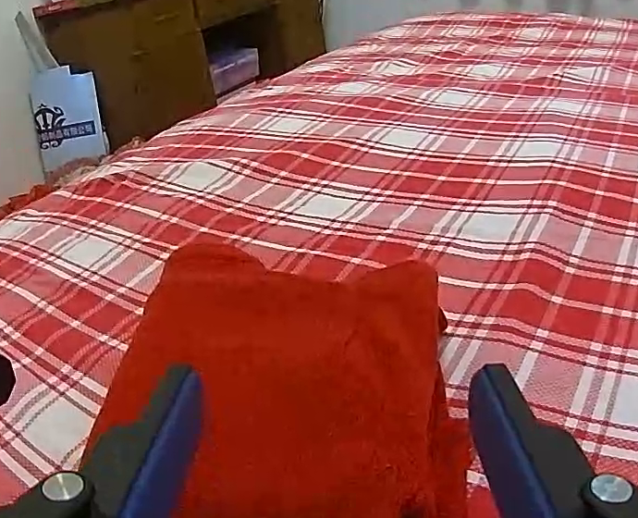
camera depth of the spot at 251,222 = 55 centimeters
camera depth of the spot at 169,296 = 38 centimeters
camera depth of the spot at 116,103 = 197 centimeters
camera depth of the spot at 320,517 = 21 centimeters
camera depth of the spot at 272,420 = 27 centimeters
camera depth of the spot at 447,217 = 50 centimeters
